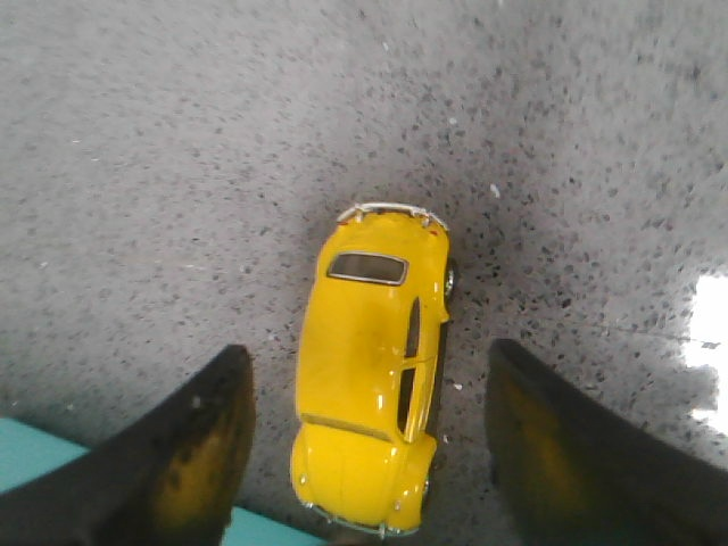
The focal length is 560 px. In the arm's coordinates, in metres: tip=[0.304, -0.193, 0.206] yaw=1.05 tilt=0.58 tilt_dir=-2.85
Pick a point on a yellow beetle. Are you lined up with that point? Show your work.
Yellow beetle: pixel (370, 353)
Going straight down, the gripper lands at: (465, 353)
Gap right in the image ≈ -0.019 m
Gap up in the image ≈ 0.003 m
Image right, in the arm's axes = (cos(yaw), sin(yaw)) = (cos(1.05), sin(1.05)) = (0.498, 0.867)
Image up, in the arm's axes = (-sin(yaw), cos(yaw)) = (-0.867, 0.498)
Move = gap right × image right + gap up × image up = -0.019 × (0.498, 0.867) + 0.003 × (-0.867, 0.498) = (-0.012, -0.015) m
New position = tip + move = (0.304, -0.193) + (-0.012, -0.015) = (0.292, -0.208) m
Length of the move = √((-0.012)² + (-0.015)²) = 0.019 m
Lined up (within 0.02 m)? 0.019 < 0.02, so yes
